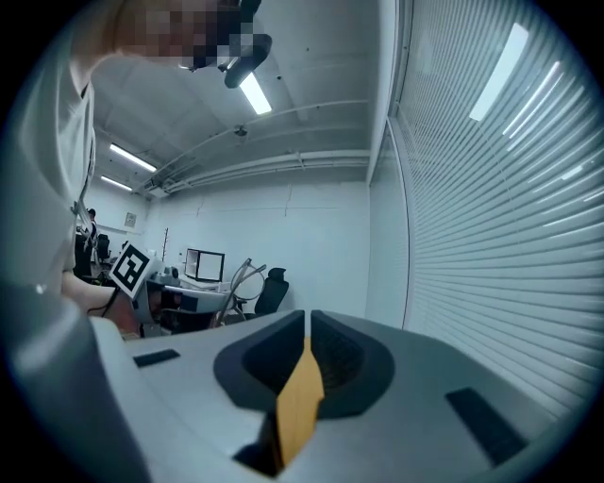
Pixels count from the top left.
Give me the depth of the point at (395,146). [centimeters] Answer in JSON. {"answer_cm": 76.6}
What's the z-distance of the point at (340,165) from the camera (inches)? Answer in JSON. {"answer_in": 80.7}
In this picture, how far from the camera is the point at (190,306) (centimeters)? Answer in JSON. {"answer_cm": 15.0}
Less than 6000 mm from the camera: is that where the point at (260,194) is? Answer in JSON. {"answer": true}
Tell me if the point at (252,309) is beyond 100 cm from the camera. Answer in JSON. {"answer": true}
